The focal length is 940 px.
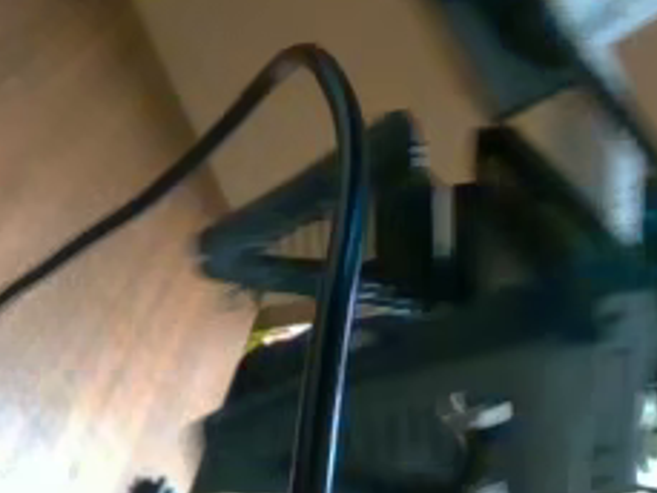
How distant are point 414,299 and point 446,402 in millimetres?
101

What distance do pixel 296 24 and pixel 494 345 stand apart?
0.740 metres

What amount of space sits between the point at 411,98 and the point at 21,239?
40.8cm

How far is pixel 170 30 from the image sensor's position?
2.986ft

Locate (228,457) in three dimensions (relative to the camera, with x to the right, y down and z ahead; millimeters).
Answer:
(-22, 45, 200)

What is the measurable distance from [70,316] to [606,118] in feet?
1.850

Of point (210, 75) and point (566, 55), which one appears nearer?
point (566, 55)

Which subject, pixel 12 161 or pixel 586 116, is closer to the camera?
pixel 586 116

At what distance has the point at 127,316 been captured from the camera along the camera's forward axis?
30.67 inches

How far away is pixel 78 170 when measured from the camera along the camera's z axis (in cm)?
75.3

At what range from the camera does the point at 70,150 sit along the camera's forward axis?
0.750 meters

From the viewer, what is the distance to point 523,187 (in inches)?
9.28

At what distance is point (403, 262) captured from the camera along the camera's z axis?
289 millimetres

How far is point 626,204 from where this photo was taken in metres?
0.222

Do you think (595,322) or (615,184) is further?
(615,184)

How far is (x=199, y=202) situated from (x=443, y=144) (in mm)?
252

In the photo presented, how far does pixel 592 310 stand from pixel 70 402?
561 mm

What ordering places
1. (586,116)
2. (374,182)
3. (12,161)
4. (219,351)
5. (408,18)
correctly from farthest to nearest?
(219,351), (408,18), (12,161), (374,182), (586,116)

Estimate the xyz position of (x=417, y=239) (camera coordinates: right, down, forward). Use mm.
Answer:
(27, -2, 286)

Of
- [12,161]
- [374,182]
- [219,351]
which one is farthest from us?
[219,351]

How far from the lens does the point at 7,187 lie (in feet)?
2.186

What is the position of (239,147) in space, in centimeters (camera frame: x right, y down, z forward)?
(-9.1, -10.1, 95.3)

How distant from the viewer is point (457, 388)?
0.190 m
